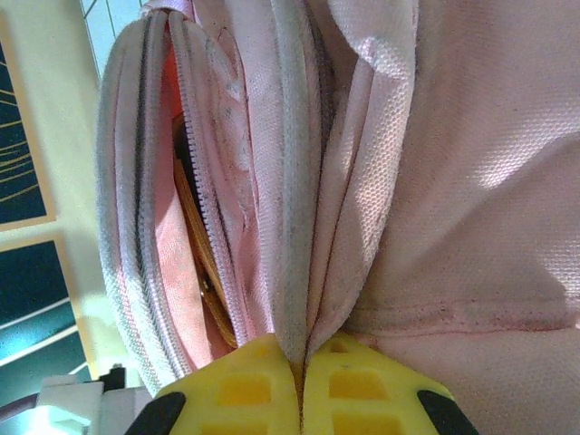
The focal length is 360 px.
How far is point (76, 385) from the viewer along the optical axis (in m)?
0.186

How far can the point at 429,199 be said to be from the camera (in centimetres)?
7.8

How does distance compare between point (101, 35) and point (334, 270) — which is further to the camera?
point (101, 35)

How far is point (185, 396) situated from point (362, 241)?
0.045 metres

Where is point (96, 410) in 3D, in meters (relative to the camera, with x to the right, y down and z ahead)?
(-0.097, 0.095, 0.177)

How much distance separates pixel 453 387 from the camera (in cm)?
7.3

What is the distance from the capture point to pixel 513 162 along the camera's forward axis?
71 mm

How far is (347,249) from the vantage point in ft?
0.253

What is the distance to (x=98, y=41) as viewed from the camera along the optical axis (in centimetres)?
54.0

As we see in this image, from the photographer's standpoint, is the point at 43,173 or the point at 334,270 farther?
the point at 43,173

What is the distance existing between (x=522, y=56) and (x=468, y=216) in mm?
32

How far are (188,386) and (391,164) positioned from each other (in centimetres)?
5.8

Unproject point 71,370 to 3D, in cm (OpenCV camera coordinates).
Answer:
(-38.9, 26.5, 63.0)

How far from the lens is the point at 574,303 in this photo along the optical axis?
6.8 centimetres

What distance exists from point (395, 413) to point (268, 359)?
0.028m

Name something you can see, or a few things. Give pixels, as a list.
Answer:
- zip (200,163)

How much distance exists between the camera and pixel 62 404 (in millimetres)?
176
